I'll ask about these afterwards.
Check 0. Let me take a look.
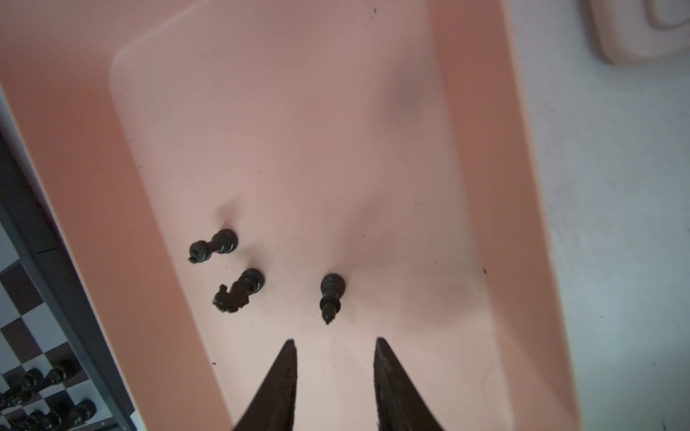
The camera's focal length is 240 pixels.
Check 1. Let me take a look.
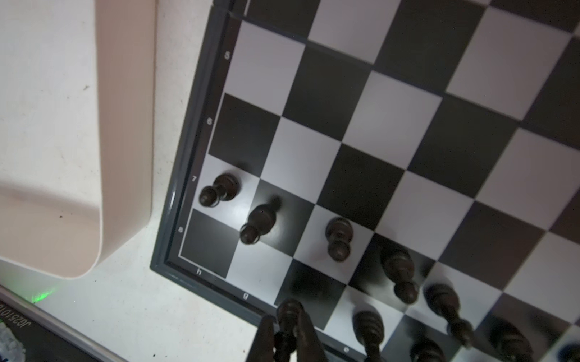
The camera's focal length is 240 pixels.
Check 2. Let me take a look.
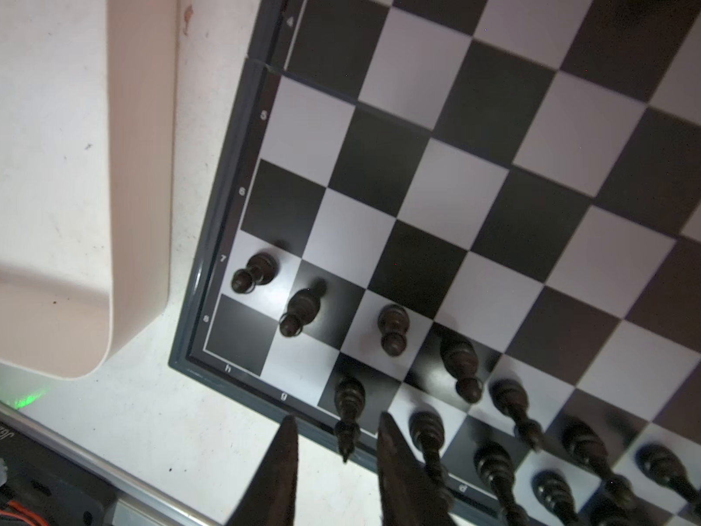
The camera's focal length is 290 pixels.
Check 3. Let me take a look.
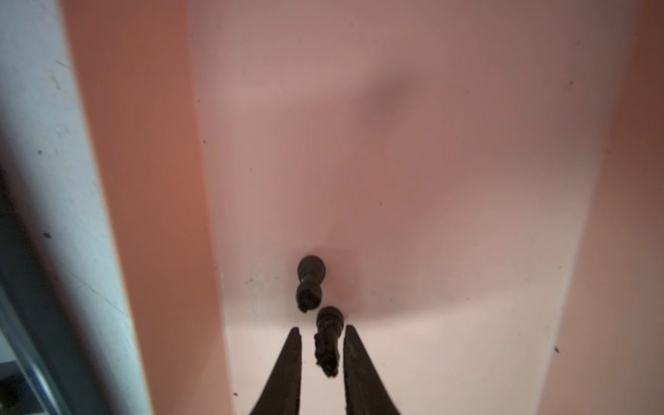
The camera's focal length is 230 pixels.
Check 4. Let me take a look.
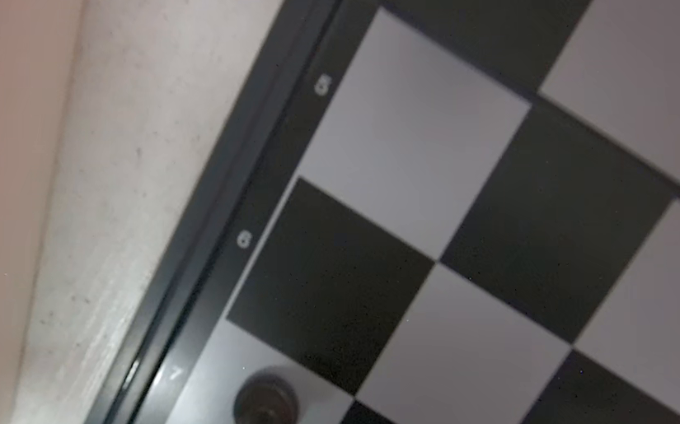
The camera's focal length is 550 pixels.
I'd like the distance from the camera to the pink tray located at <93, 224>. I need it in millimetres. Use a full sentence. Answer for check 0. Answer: The distance between the lens and the pink tray located at <93, 224> is 119 mm.
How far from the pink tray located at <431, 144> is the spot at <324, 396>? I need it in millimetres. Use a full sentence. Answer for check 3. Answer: Going straight from the spot at <324, 396> to the pink tray located at <431, 144> covers 131 mm.
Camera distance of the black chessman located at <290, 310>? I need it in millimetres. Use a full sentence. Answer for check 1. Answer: Looking through the camera, the black chessman located at <290, 310> is about 98 mm away.
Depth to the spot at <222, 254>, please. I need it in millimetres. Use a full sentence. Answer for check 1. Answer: From the lens, the spot at <222, 254> is about 121 mm away.
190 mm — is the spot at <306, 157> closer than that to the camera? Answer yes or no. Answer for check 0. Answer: yes
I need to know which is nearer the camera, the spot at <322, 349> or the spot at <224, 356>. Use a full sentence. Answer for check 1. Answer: Between the spot at <224, 356> and the spot at <322, 349>, the nearer to the camera turns out to be the spot at <322, 349>.
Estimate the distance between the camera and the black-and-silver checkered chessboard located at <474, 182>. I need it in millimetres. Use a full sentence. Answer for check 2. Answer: The black-and-silver checkered chessboard located at <474, 182> is at a depth of 102 mm.
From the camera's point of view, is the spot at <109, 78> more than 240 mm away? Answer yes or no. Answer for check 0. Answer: no
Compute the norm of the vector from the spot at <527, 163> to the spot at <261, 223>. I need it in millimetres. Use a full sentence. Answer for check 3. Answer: Between the spot at <527, 163> and the spot at <261, 223>, the distance is 117 mm.
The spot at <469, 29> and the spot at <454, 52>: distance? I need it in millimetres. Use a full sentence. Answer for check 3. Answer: Taking depth into account, the spot at <469, 29> and the spot at <454, 52> are 9 mm apart.
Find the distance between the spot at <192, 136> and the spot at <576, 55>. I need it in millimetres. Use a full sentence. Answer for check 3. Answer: As the crow flies, the spot at <192, 136> to the spot at <576, 55> is 152 mm.
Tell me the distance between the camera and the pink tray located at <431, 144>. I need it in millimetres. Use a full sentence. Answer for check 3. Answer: The pink tray located at <431, 144> lies at roughly 96 mm from the camera.
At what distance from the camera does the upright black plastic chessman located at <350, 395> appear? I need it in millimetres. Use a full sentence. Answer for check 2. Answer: Seen from the camera, the upright black plastic chessman located at <350, 395> lies at a depth of 118 mm.
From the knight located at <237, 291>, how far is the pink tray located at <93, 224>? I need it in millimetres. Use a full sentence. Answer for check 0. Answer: The knight located at <237, 291> and the pink tray located at <93, 224> sit about 77 mm from each other.
